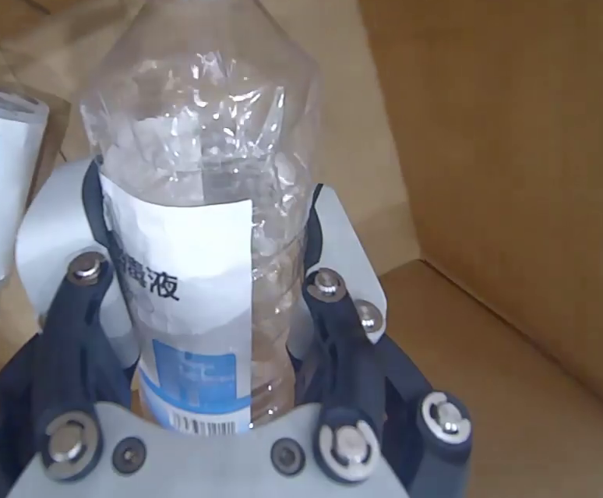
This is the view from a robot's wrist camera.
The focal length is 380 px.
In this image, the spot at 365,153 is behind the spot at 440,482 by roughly 16.6 centimeters.
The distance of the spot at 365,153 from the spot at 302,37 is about 8.2 centimeters.
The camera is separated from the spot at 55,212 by 8.9 centimeters.
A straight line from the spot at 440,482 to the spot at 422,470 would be 0.3 centimeters long.
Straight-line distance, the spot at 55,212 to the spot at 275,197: 5.9 centimeters.
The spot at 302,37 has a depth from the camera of 20.2 centimeters.
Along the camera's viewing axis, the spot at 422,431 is 8.2 centimeters out.
